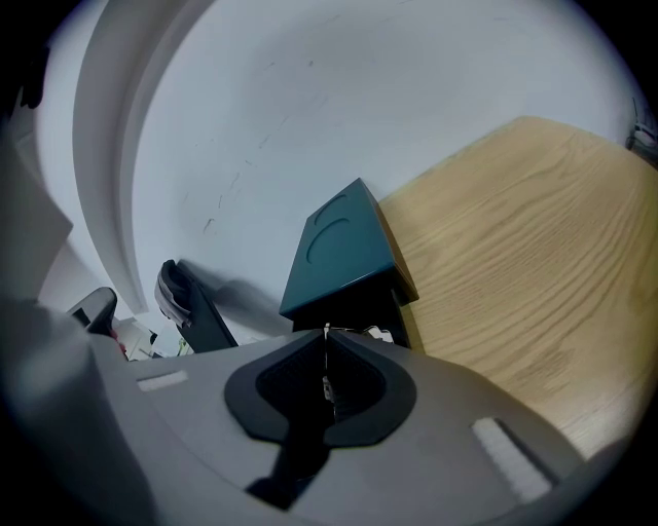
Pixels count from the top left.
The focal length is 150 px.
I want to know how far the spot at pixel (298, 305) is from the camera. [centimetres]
17.3 cm.

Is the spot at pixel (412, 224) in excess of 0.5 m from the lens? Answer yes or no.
No.

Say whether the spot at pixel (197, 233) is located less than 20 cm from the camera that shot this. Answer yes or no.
No.

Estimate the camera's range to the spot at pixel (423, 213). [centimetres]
22.1 cm.

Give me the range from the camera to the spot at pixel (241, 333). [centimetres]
98.5 cm.

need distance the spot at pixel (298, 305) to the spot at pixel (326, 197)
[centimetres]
24.0 cm.

